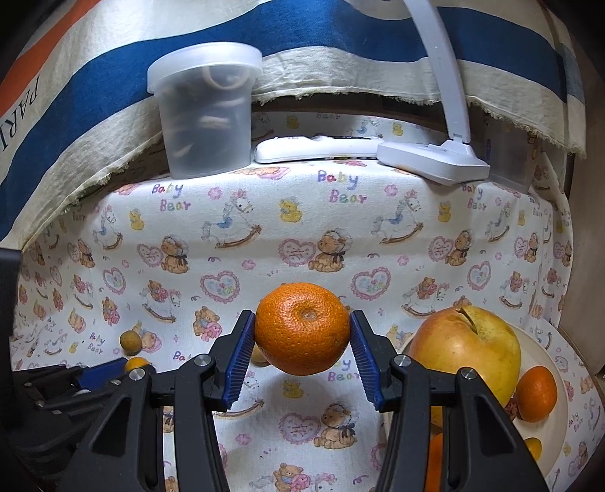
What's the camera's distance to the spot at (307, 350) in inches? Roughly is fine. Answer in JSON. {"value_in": 4}
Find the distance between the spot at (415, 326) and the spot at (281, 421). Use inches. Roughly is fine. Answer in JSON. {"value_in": 6}
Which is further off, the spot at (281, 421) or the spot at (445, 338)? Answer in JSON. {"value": "spot at (281, 421)"}
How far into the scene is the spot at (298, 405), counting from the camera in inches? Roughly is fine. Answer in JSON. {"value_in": 6}
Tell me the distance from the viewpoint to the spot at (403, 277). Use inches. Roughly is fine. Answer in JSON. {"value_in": 8}
